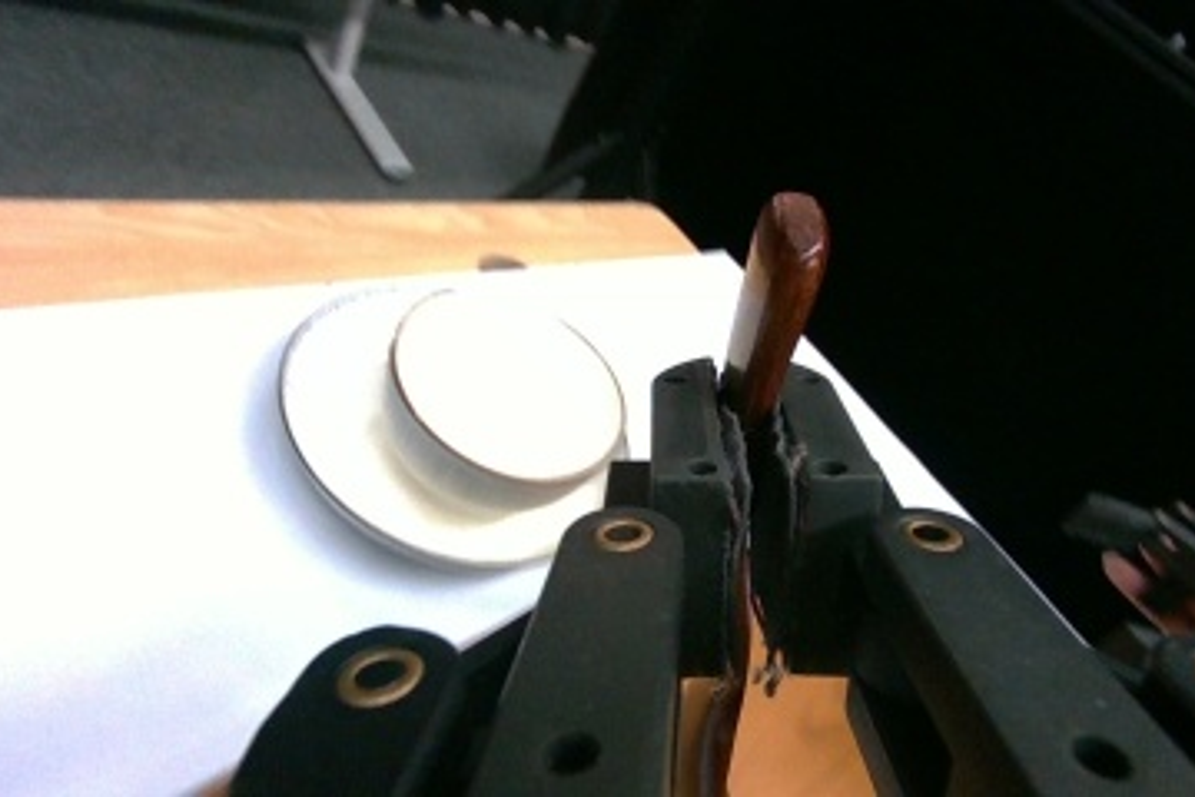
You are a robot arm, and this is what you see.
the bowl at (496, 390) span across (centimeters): 11
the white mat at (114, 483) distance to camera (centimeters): 29
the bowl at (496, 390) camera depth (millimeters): 329
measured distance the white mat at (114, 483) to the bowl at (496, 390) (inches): 6
